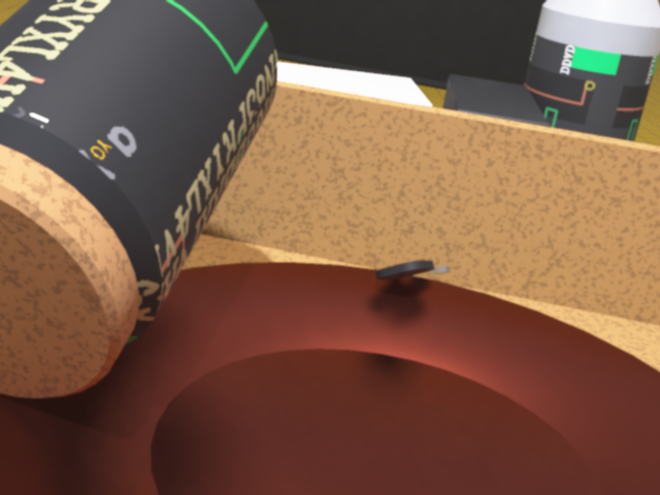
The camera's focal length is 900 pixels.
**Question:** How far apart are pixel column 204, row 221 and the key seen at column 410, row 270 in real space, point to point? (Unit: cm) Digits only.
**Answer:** 10.2

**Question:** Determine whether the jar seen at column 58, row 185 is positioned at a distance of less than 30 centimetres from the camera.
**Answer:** yes

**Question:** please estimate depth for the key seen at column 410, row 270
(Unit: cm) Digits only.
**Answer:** 32.9

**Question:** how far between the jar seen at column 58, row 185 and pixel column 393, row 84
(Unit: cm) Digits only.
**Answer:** 43.9

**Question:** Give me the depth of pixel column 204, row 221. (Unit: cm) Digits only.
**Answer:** 25.2

